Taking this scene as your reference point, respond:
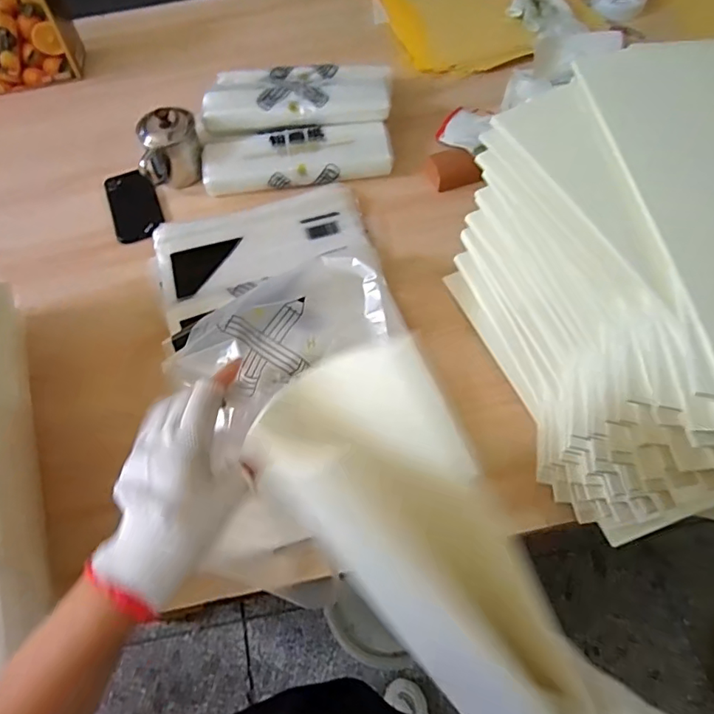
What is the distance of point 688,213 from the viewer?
0.59 meters

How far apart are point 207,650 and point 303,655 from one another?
0.22 meters

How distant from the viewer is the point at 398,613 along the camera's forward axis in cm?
33.3

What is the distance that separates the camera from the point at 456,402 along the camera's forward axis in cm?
64.3

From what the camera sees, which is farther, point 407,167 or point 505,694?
point 407,167

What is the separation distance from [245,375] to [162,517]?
10.21 inches

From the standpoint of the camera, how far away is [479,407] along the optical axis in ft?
2.07

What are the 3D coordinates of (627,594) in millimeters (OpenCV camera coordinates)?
(580, 512, 1204)

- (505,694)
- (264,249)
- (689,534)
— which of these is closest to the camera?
(505,694)

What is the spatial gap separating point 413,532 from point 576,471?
0.26 metres

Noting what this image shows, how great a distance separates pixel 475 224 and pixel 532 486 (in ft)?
0.99

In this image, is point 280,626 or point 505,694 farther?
point 280,626

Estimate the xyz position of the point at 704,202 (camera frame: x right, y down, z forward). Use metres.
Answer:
(0.364, -0.164, 0.574)

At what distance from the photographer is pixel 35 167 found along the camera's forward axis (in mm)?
893

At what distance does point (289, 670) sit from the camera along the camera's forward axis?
116.3 cm

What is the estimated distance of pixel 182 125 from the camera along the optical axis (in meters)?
0.75

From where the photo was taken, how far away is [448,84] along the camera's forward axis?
90.5 centimetres

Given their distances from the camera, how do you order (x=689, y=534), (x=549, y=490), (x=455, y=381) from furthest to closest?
(x=689, y=534) > (x=455, y=381) > (x=549, y=490)

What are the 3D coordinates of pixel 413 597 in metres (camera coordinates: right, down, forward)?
(0.034, 0.148, 0.330)

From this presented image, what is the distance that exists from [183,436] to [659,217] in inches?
22.50

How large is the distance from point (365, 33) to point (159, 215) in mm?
572

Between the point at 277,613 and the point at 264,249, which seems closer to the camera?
the point at 264,249

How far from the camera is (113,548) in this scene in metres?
0.33
